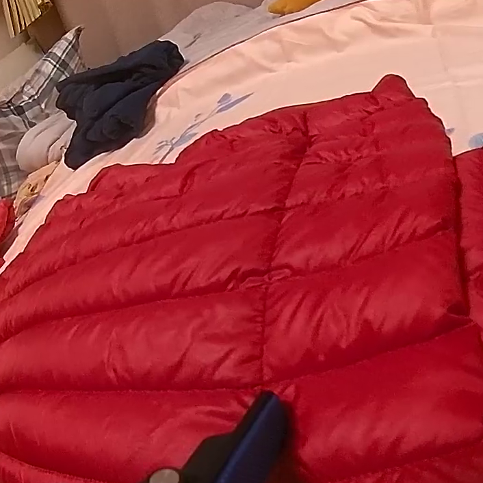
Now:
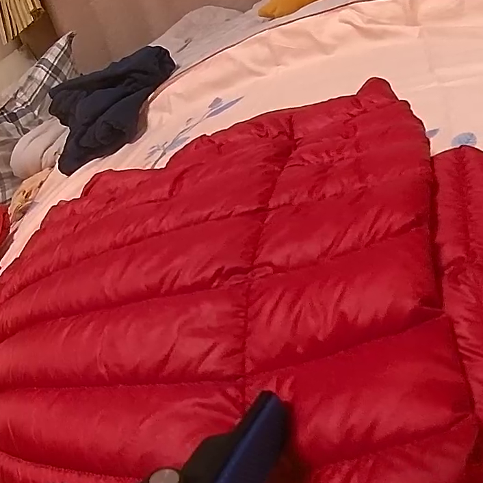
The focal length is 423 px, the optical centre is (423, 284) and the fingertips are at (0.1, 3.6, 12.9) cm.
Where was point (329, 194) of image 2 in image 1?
[349, 194]
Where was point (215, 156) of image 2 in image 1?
[227, 152]
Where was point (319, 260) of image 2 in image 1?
[340, 264]
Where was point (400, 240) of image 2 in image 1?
[426, 244]
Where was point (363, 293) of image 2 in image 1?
[389, 299]
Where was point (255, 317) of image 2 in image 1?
[273, 322]
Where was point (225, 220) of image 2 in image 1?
[239, 219]
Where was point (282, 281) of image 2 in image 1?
[302, 285]
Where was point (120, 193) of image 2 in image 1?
[128, 188]
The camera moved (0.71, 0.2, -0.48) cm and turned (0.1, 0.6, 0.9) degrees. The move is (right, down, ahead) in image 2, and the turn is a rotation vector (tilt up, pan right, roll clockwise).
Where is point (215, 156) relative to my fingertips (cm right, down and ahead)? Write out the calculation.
In image 1: (227, 152)
Lens distortion: too large to triangulate
Estimated depth: about 21.7 cm
Right of the camera: about -12.2 cm
Down from the camera: about -7.5 cm
From the fingertips = (right, down, depth) - fingertips = (-12.2, -7.5, 21.7) - (0.1, 3.6, 12.9) = (-12.3, -11.1, 8.8) cm
Would closing now pinch that exact spot? no
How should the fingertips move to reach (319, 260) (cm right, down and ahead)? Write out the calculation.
In image 1: (340, 264)
Lens distortion: too large to triangulate
Estimated depth: about 14.6 cm
Right of the camera = (x - centre x) * depth / focal length = (319 - 423) * 14.6 / 423 = -3.6 cm
Down from the camera = (y - centre y) * depth / focal length = (260 - 284) * 14.6 / 423 = -0.8 cm
From the fingertips = (right, down, depth) - fingertips = (-3.6, -0.8, 14.6) - (0.1, 3.6, 12.9) = (-3.7, -4.4, 1.7) cm
Would closing now pinch that exact spot? no
